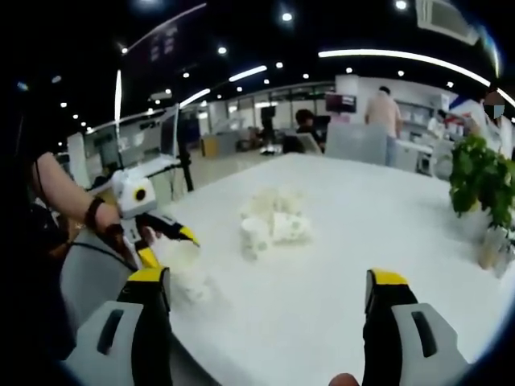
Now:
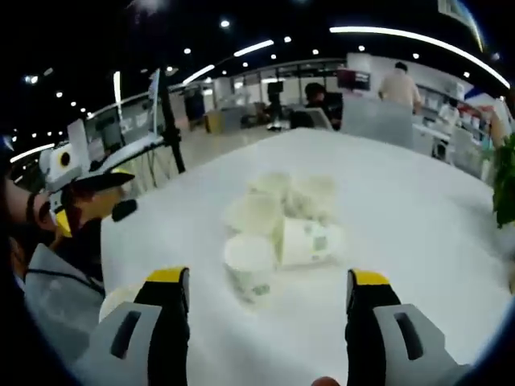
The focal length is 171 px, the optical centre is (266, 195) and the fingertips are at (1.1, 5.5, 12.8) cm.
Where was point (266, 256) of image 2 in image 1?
[264, 226]
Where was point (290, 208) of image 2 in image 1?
[278, 208]
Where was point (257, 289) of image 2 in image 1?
[260, 245]
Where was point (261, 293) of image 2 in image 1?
[262, 249]
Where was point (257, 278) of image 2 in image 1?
[260, 237]
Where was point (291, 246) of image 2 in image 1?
[278, 226]
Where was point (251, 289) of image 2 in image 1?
[256, 245]
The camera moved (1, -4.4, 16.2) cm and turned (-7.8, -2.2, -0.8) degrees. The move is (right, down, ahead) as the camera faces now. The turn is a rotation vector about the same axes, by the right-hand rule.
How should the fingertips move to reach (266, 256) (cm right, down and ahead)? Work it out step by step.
Match in image 1: (264, 226)
Lens distortion: small
Without the rotation = (264, 226) rotated by (7.8, 2.2, 0.8) degrees = (270, 202)
Shift in y = 202 - 256 = -54 px
Pixels from centre = 202 - 195 = 7 px
Depth = (focal length * move down - pixels from centre * move ahead) / shift = (171 * (-4.4) - 7 * 16.2) / (-54) = (-752.4 - 113.4) / (-54) = -865.8 / (-54) = 16.0 cm
Right of the camera: about 0.0 cm
Down from the camera: about 5.9 cm
Offset = (right, down, depth) - fingertips = (0.0, 5.9, 16.0) - (1.1, 5.5, 12.8) = (-1.1, 0.4, 3.2) cm
If I closed now, would that point be between the fingertips? no
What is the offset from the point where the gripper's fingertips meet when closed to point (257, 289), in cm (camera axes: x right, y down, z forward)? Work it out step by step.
Match in image 1: (260, 245)
Lens distortion: too large to triangulate
Estimated depth: about 15.7 cm
Right of the camera: about -0.9 cm
Down from the camera: about 9.6 cm
Offset = (right, down, depth) - fingertips = (-0.9, 9.6, 15.7) - (1.1, 5.5, 12.8) = (-2.0, 4.1, 2.9) cm
If I closed now, would that point be between the fingertips? no
